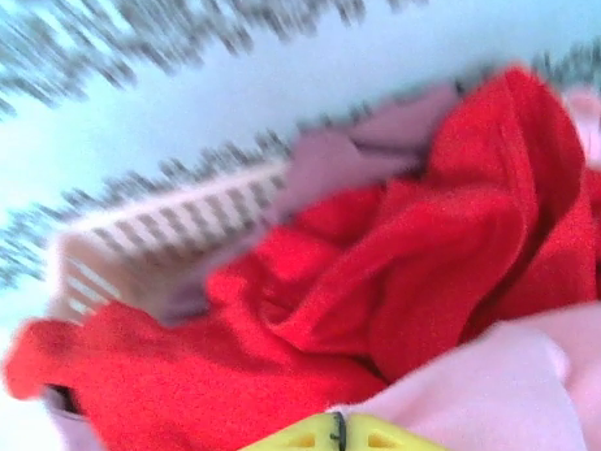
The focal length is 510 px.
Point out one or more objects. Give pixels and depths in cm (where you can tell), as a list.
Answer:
- mauve t-shirt (341, 165): 30.0 cm
- red t-shirt (445, 257): 23.4 cm
- pink lattice basket (160, 237): 34.6 cm
- light pink t-shirt (575, 413)

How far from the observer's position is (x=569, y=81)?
1.102ft

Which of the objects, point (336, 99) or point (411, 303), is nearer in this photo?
point (411, 303)

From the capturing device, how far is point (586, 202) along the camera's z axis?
0.227 m

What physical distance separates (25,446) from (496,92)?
36.9 centimetres

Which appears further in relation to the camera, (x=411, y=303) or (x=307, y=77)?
(x=307, y=77)

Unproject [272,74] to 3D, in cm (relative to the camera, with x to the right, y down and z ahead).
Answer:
(-1.4, -8.0, 27.8)

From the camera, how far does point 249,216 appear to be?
13.65 inches

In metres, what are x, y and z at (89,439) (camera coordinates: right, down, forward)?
(-0.097, 0.099, 0.237)

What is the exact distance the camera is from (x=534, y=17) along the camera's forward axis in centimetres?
28.6

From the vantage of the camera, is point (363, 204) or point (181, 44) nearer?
point (181, 44)

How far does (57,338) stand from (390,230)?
17.6cm

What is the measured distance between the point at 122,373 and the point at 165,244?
0.423 feet

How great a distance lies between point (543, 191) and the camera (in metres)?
0.250

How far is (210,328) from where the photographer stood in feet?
0.848

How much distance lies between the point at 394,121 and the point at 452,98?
3.8 cm

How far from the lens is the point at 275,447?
2.98 inches

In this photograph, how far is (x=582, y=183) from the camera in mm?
229
